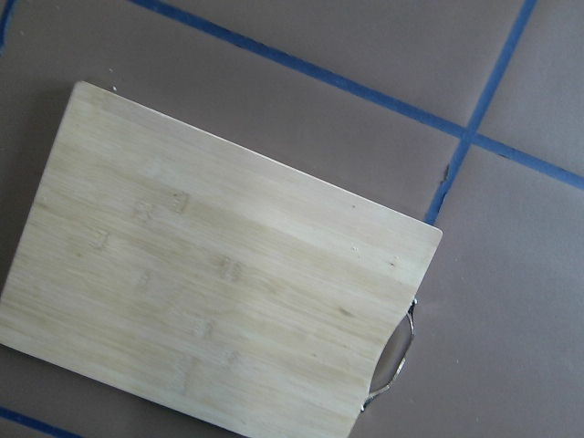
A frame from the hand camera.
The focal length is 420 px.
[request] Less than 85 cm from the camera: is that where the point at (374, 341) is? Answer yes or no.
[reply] yes
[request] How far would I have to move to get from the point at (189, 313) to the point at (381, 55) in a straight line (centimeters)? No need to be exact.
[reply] 28 cm
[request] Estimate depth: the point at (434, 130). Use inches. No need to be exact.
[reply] 15 in
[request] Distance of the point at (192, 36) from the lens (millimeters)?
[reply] 361 mm
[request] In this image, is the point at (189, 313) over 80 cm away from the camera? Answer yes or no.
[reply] no
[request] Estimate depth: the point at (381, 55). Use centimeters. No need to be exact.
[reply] 36 cm
